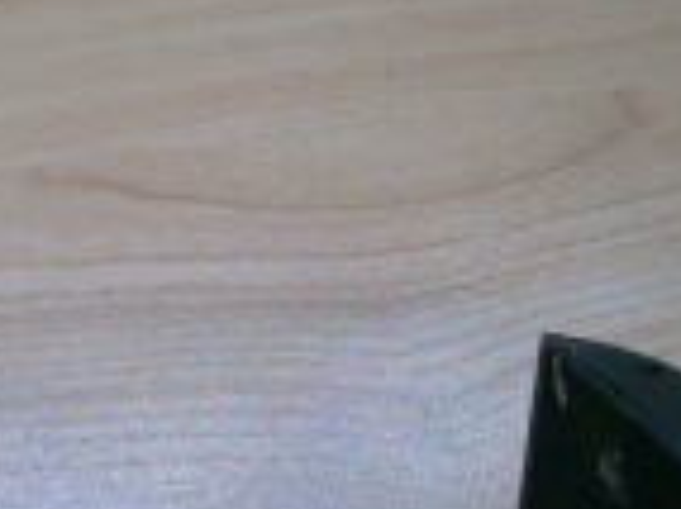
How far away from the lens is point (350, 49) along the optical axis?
0.179m

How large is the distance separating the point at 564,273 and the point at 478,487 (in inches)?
1.50

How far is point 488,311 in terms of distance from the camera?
0.154 metres

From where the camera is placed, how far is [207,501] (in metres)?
0.129

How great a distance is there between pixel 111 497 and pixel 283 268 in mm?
43

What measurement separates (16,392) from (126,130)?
4.8 centimetres

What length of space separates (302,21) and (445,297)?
5.7 centimetres

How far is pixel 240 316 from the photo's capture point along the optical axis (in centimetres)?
14.6

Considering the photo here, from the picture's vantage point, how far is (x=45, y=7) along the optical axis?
173 millimetres

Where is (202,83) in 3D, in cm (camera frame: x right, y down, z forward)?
(-2.3, -2.7, 16.9)

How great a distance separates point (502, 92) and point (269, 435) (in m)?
0.074

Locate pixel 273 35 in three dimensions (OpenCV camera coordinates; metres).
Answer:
(-0.012, -0.036, 0.178)

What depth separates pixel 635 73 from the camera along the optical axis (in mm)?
187

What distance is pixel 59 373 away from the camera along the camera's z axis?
0.135 meters

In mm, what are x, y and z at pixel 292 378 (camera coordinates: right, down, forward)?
(-7, 17, 142)

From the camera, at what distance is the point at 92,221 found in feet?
0.492

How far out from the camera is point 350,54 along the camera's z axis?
178 millimetres

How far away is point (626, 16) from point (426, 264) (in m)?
0.066
